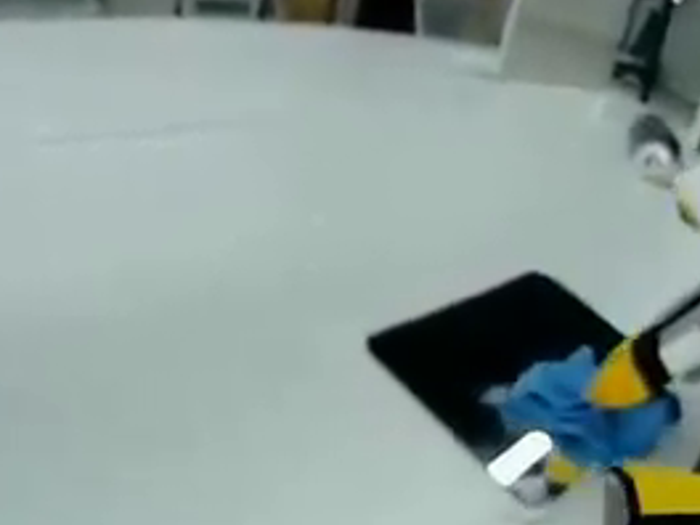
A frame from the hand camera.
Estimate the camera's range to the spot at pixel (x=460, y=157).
About 0.736 m.
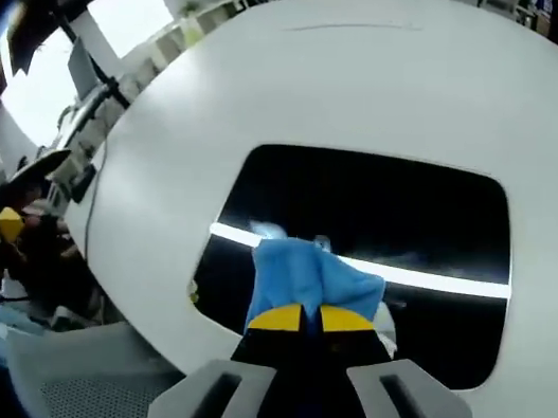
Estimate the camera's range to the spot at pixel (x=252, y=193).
About 0.184 m.
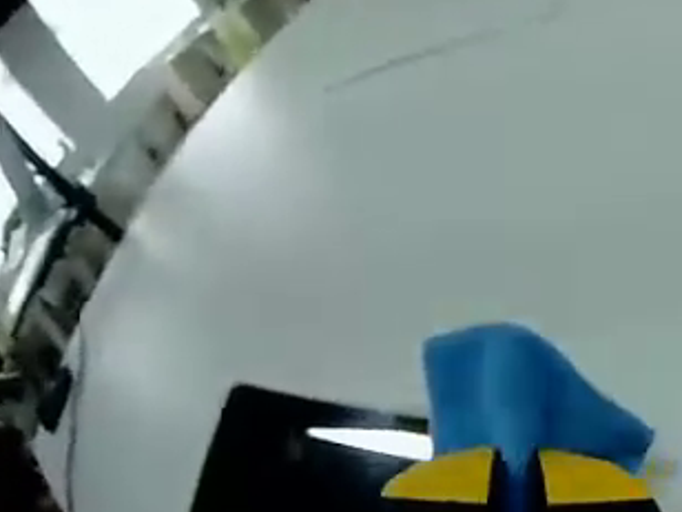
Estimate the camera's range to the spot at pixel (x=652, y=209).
About 0.185 m.
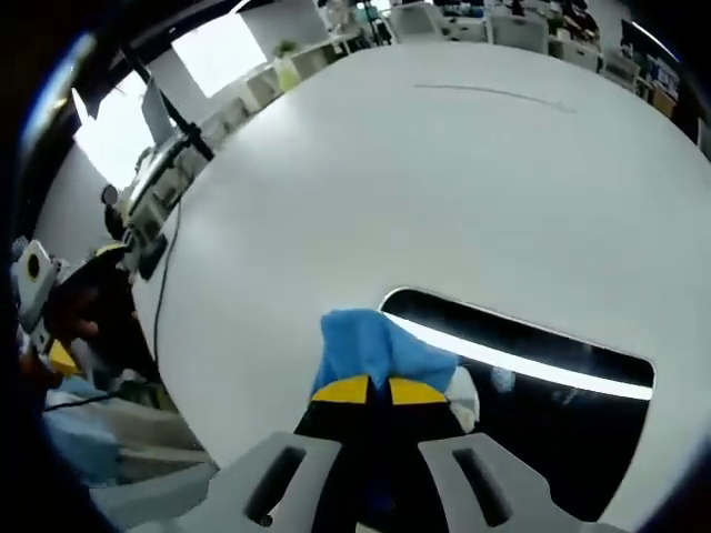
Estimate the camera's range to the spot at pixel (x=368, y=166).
About 0.229 m.
